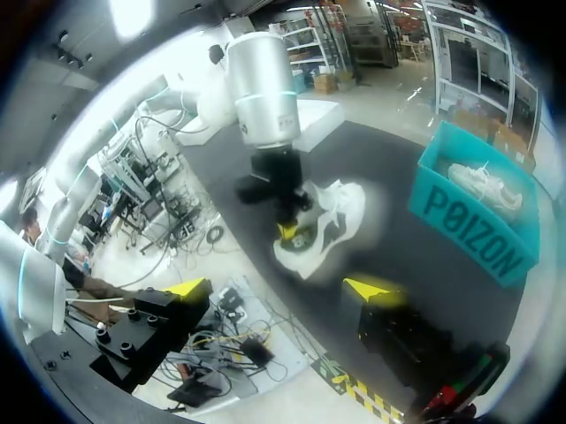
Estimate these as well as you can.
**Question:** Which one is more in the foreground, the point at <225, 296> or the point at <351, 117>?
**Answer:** the point at <225, 296>

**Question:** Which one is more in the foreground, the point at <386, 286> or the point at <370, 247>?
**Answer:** the point at <386, 286>

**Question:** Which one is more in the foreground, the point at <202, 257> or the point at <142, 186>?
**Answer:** the point at <202, 257>

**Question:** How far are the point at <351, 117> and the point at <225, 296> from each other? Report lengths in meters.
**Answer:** ~2.47 m

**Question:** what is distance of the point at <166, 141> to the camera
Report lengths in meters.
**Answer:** ~3.53 m

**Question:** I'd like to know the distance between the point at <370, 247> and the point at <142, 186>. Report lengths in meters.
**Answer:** ~2.41 m

